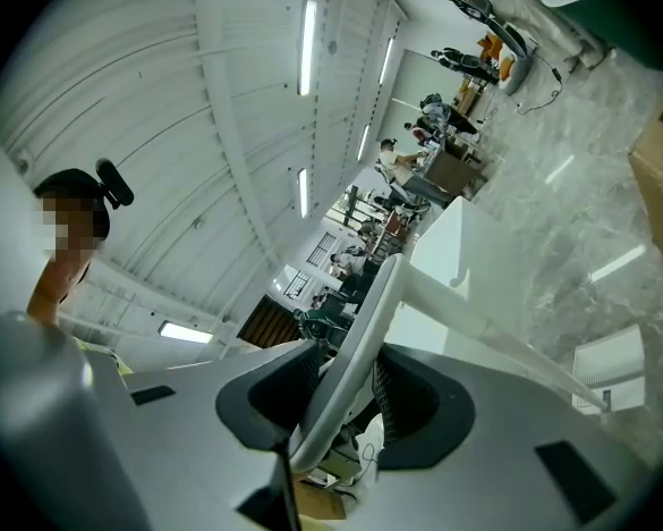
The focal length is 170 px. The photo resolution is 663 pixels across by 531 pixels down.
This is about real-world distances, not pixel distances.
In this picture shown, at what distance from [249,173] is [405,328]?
2622 mm

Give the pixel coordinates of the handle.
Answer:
(353, 356)

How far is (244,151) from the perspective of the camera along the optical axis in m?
1.81

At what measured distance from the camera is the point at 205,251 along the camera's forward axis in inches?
83.59

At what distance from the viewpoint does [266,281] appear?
156.07 inches

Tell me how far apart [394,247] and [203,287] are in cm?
444.4

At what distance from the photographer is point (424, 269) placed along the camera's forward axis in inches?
45.10

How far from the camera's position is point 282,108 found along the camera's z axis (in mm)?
1842

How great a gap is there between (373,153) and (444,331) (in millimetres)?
5136

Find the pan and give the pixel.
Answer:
(610,370)

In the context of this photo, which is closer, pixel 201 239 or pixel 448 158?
pixel 448 158

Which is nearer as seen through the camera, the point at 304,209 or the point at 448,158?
the point at 448,158

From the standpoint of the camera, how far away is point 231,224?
2349 mm

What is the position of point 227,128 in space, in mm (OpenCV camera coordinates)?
(-1085, -1371, 1309)

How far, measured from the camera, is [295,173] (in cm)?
309.0

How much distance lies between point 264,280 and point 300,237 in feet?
4.60

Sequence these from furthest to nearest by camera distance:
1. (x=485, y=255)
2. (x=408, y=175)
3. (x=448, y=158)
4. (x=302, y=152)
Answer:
(x=302, y=152) → (x=408, y=175) → (x=448, y=158) → (x=485, y=255)

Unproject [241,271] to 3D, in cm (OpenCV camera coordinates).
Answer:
(-177.0, 13.2, 320.0)

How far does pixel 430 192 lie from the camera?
2.38 metres
